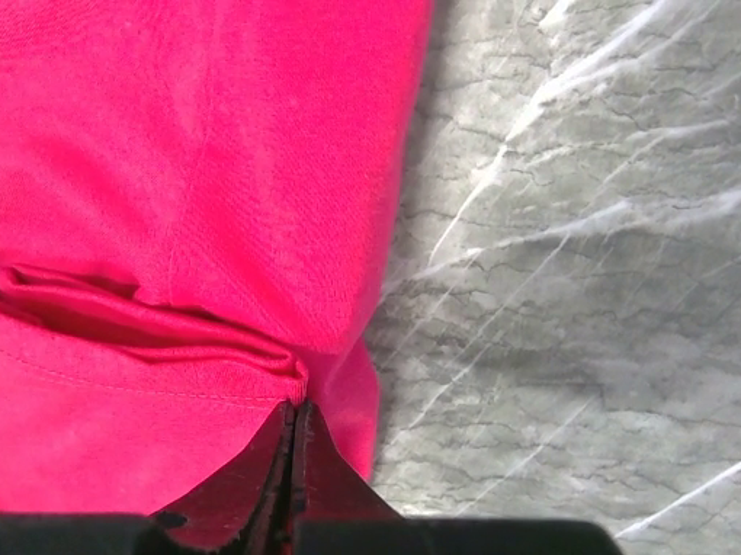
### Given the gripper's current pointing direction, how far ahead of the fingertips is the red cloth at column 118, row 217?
Approximately 4.8 cm.

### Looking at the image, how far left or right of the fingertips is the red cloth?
Left 5.1 cm.

